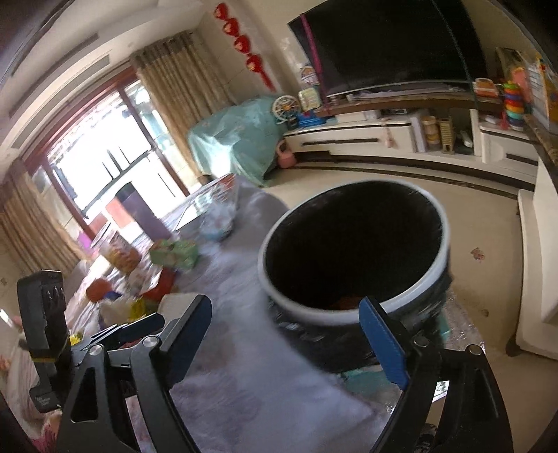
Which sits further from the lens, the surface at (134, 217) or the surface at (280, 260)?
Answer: The surface at (134, 217)
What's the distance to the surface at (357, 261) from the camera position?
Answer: 28.6 centimeters
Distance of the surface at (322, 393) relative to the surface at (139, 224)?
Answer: 51.4 centimeters
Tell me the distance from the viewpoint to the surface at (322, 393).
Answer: 13.9 centimeters
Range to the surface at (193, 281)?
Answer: 29.0 centimeters
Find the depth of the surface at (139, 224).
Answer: 44.0 centimeters
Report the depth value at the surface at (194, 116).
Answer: 191.8 centimeters
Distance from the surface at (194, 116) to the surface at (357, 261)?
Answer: 239.4 centimeters
